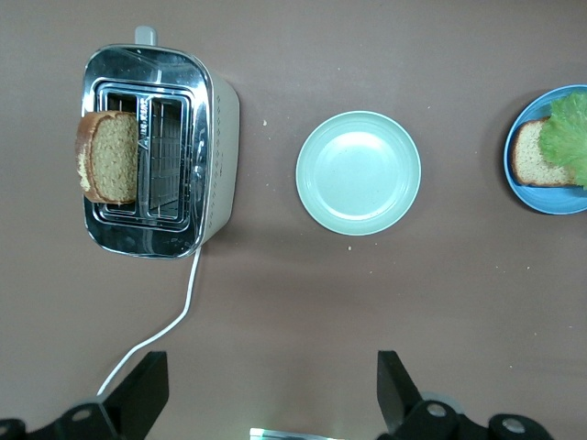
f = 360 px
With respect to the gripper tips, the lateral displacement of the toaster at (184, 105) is 12 cm to the left.
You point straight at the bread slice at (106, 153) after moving 20 cm to the left and 12 cm up.
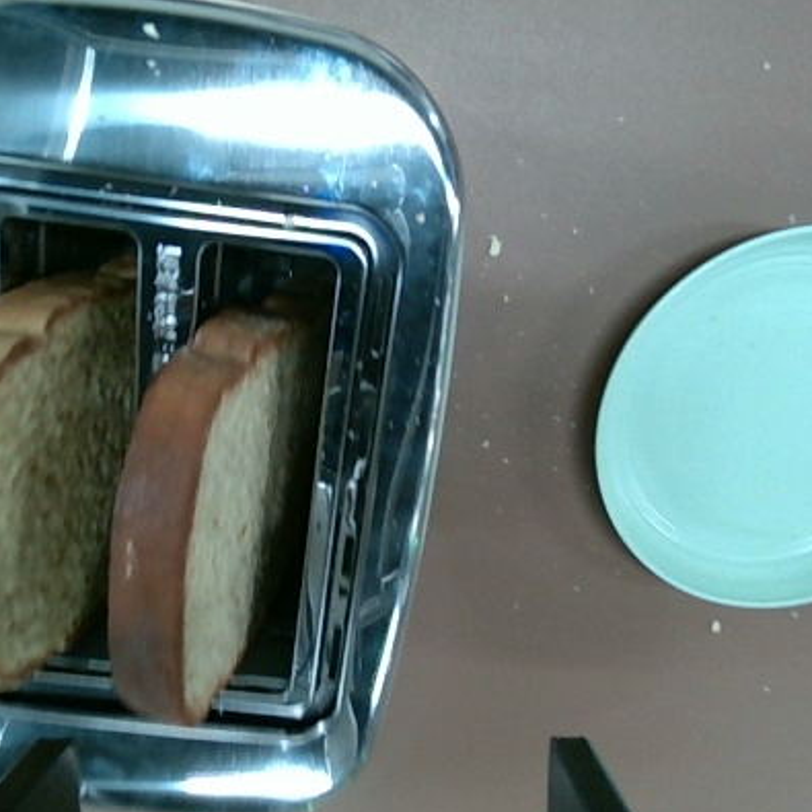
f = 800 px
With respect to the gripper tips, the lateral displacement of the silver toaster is 2 cm to the left.
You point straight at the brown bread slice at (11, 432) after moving 7 cm to the left and 6 cm up.
